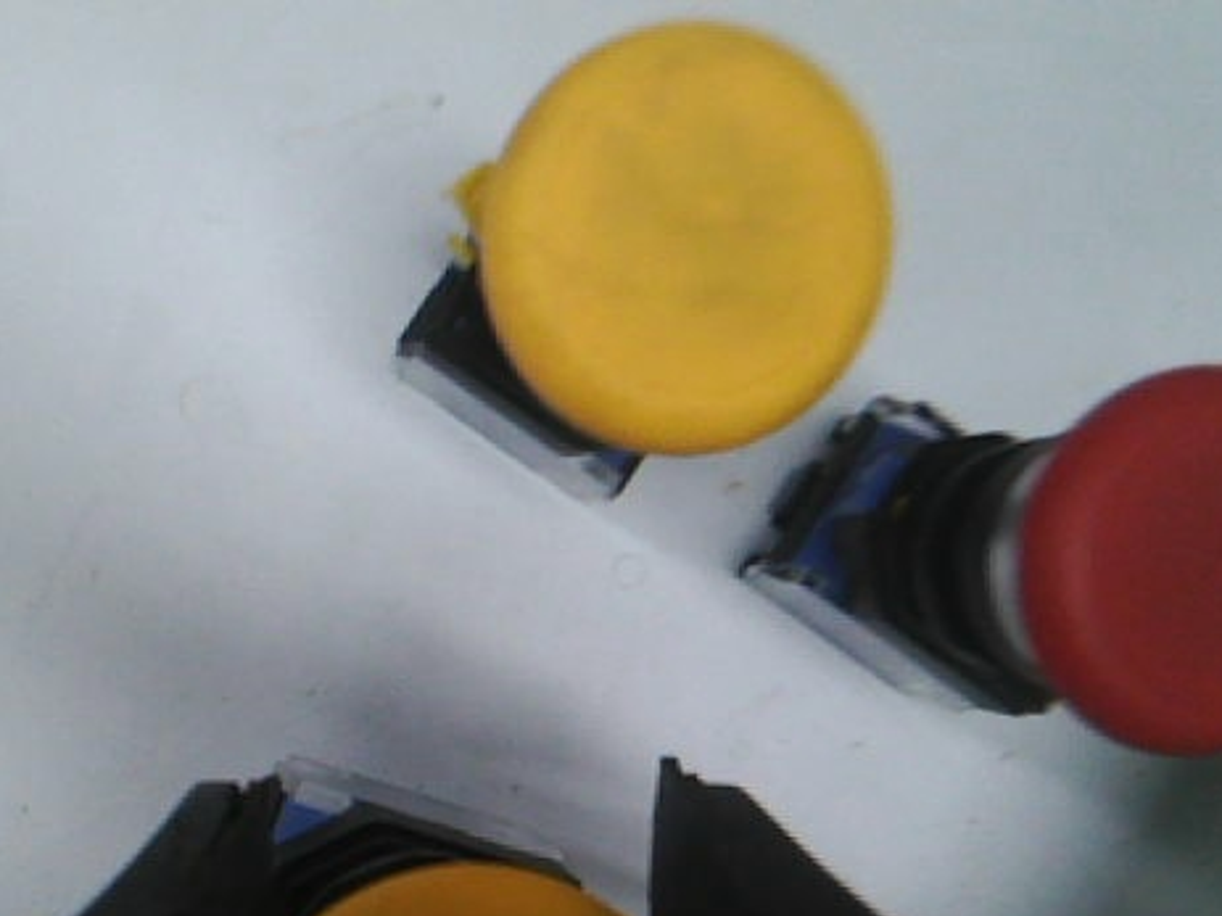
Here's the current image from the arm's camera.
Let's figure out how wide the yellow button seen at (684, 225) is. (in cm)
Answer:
Roughly 3.8 cm
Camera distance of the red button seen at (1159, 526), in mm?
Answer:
Roughly 124 mm
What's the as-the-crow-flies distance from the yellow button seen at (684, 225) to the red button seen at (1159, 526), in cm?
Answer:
Roughly 5.4 cm
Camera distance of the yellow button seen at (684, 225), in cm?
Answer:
Roughly 11.6 cm
